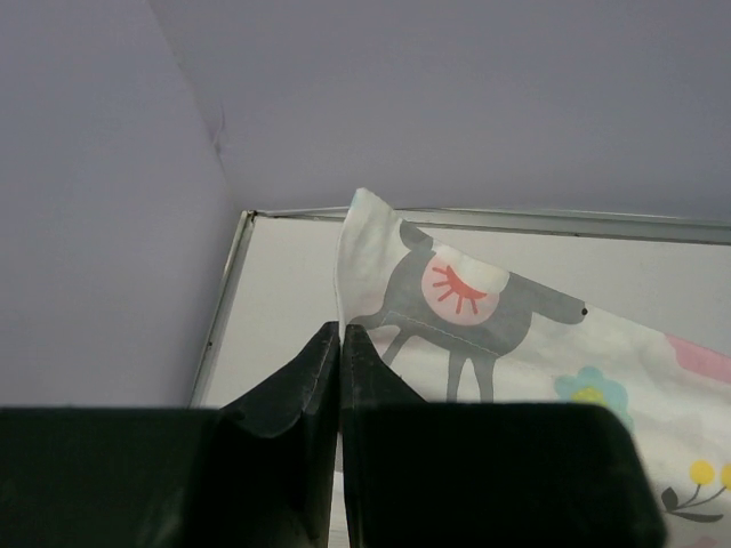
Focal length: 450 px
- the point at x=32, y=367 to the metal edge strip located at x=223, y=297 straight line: 314 mm
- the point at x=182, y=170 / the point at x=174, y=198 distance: 39 mm
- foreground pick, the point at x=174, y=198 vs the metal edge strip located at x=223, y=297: the point at x=174, y=198
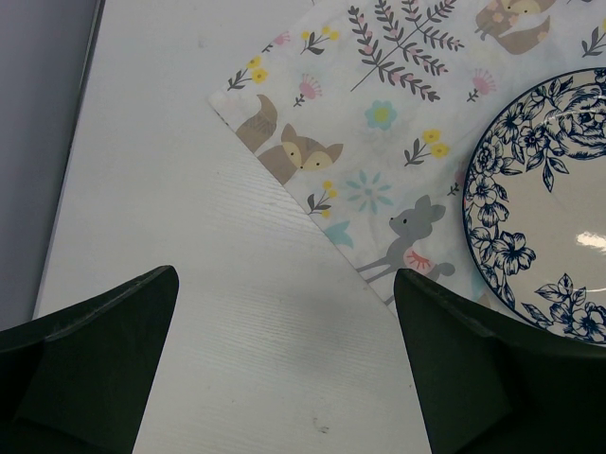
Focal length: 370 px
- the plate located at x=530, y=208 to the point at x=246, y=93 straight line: 261 mm
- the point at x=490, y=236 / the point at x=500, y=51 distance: 158 mm
